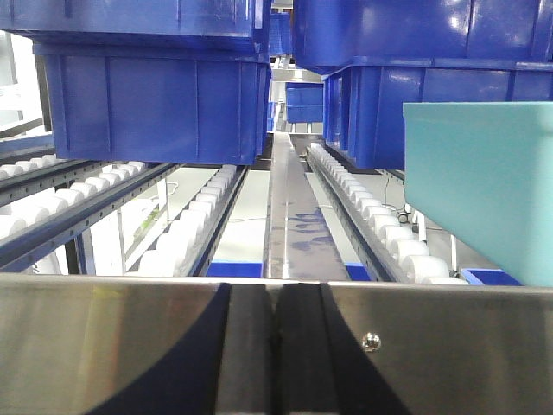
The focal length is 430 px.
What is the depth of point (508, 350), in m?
0.18
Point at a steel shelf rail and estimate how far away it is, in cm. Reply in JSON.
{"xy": [113, 338], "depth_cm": 18.5}
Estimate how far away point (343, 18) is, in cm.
72.3
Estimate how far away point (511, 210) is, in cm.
25.3
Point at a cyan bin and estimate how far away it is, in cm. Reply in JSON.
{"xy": [479, 191], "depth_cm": 29.4}
